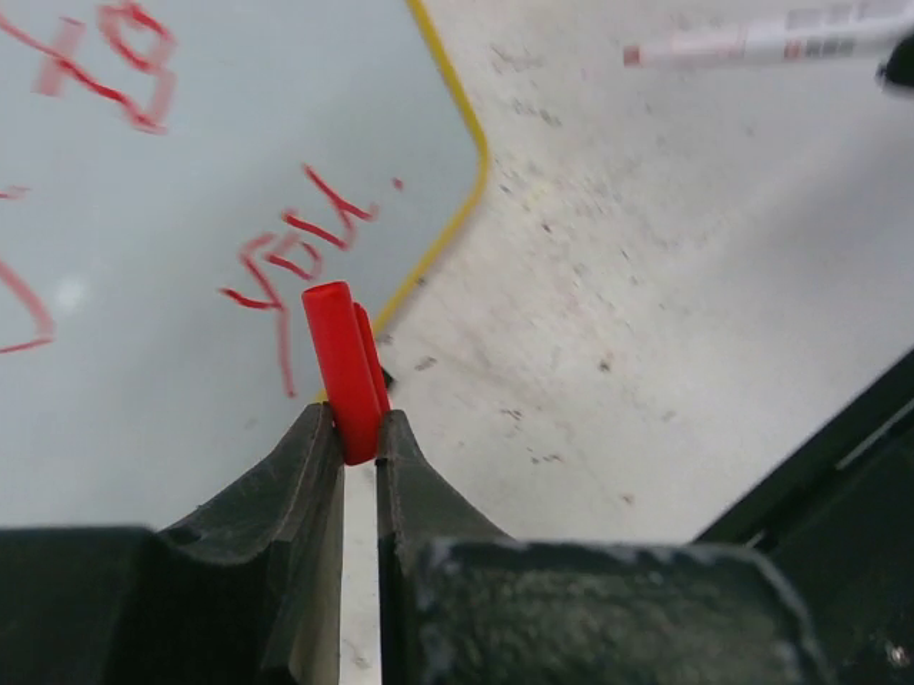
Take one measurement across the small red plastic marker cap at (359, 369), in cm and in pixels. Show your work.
Actual span ≈ 1.4 cm
Endpoints: (323, 378), (380, 364)
Span in the image = √((380 - 323)² + (378 - 364)²) = 59 px
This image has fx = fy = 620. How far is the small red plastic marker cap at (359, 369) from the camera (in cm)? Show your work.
Distance from the camera = focal length · actual span / span in the image = 620 · 1.4 / 59 = 14.7 cm
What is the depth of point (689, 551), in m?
0.033
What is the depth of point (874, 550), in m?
0.321
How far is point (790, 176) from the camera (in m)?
0.353
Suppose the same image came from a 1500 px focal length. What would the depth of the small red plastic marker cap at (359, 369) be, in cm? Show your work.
Distance from the camera = focal length · actual span / span in the image = 1500 · 1.4 / 59 = 35.6 cm
